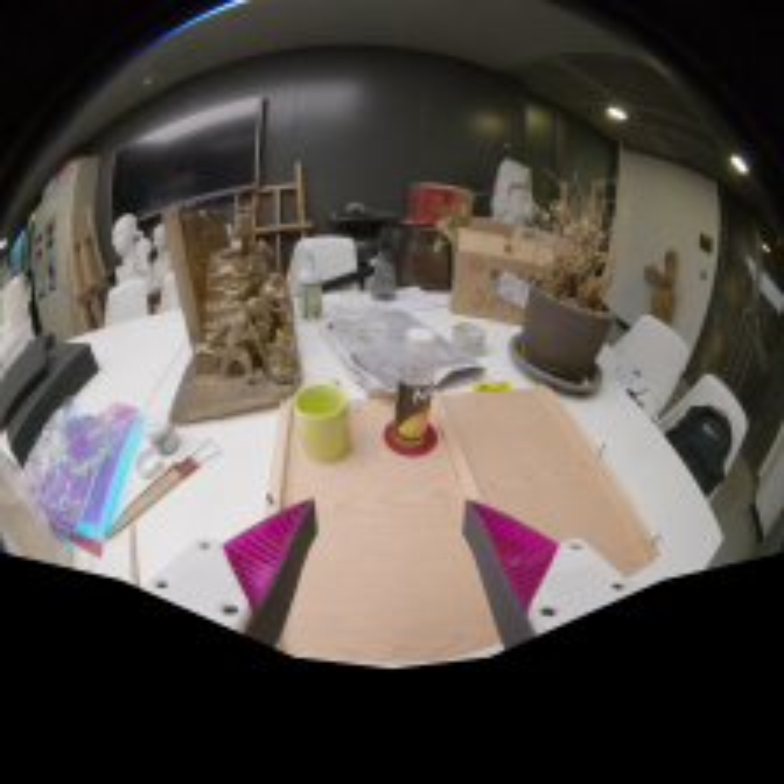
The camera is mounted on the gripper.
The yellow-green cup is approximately 7.4 centimetres in width.
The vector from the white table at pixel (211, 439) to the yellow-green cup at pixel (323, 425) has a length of 23.9 centimetres.
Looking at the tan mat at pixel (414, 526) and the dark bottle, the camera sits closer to the tan mat.
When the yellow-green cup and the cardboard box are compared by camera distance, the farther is the cardboard box.
